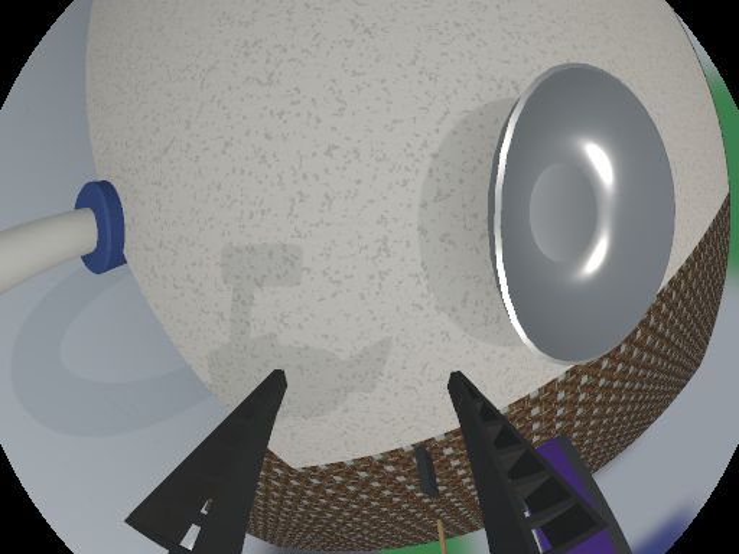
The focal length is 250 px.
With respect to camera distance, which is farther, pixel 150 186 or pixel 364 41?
pixel 150 186

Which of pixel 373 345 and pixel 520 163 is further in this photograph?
pixel 373 345

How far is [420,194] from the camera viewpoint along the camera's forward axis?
14.1 cm

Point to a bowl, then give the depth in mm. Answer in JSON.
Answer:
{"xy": [579, 214], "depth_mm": 136}

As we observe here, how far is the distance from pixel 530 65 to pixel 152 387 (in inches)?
21.52

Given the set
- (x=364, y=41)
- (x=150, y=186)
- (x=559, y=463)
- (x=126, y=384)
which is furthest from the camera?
(x=559, y=463)

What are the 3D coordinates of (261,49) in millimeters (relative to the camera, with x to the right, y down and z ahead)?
(-72, -152, 109)

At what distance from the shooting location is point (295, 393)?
0.623 feet

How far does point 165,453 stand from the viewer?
0.20 meters

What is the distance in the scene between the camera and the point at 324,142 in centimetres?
13.2

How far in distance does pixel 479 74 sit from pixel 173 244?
0.25m

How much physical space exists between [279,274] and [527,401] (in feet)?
5.16

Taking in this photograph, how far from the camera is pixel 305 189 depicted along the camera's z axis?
141mm

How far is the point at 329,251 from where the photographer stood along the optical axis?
15.3 cm

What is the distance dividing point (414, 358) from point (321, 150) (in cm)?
15.4

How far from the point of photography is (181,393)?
0.949ft

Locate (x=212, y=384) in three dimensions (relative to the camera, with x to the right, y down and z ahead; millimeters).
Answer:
(-149, 102, 193)

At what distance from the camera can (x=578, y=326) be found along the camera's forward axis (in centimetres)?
13.6
